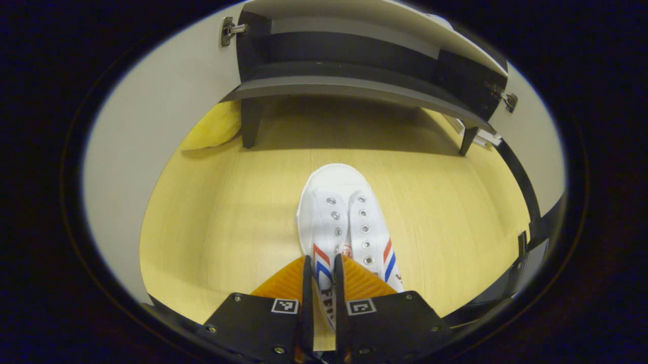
The camera is separated from the spot at pixel <248, 89> by 14 centimeters.
When the spot at pixel <240, 202> and the spot at pixel <322, 127> are compared by distance to the camera, the closer is the spot at pixel <240, 202>.
From the lens, the spot at pixel <406, 273> is about 14 centimeters away.
The camera is separated from the spot at pixel <235, 122> by 21 centimeters.
The spot at pixel <250, 98> lies at a distance from the spot at pixel <322, 127> of about 14 centimeters.
The Euclidean distance from the spot at pixel <240, 202> to the spot at pixel <235, 122> measures 15 centimeters.
The range from the camera to the spot at pixel <250, 98> is 17 centimeters.
